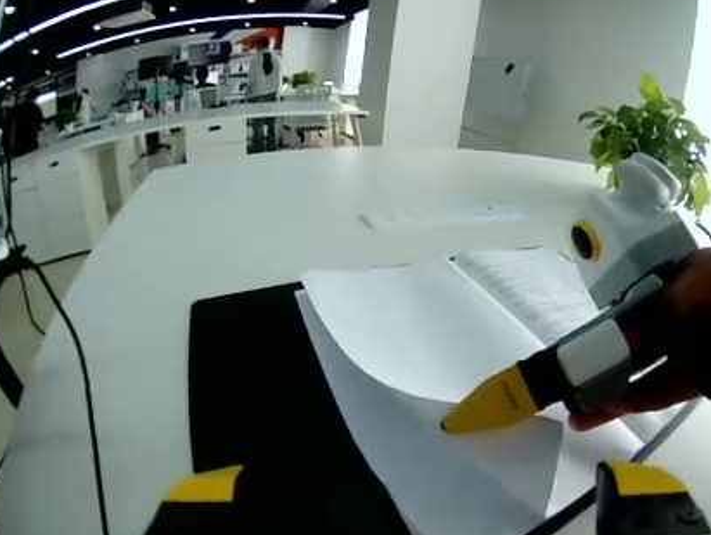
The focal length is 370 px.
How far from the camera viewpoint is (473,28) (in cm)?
244.3

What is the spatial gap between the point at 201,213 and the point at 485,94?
333.2cm

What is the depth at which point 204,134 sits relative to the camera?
79.90 inches

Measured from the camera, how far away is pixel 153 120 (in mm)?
2439

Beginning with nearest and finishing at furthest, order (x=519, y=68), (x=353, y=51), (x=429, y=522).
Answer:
1. (x=429, y=522)
2. (x=519, y=68)
3. (x=353, y=51)

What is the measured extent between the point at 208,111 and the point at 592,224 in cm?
284.2

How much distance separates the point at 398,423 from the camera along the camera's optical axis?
22.9cm

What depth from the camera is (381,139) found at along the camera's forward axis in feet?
9.176

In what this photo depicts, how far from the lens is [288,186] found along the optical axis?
696 millimetres

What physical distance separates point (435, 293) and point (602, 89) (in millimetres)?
2783

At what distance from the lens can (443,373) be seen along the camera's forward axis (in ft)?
0.877

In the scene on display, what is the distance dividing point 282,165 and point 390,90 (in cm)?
210.2

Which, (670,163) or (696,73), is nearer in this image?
(670,163)

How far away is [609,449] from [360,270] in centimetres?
30.8

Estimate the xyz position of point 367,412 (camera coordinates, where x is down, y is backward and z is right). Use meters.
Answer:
(0.100, -0.238, 0.006)

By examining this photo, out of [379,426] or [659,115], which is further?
[659,115]

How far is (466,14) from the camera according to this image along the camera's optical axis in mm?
2363

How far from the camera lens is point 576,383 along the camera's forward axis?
13.5 cm

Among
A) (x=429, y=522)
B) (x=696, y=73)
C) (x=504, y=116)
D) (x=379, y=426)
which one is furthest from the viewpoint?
(x=504, y=116)

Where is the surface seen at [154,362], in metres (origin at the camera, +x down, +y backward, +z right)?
(0.076, -0.279, -0.180)

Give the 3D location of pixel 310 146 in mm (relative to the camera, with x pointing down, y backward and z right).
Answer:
(-1418, -4116, -562)

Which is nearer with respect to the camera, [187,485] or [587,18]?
[187,485]

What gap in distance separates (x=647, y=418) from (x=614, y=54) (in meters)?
2.920
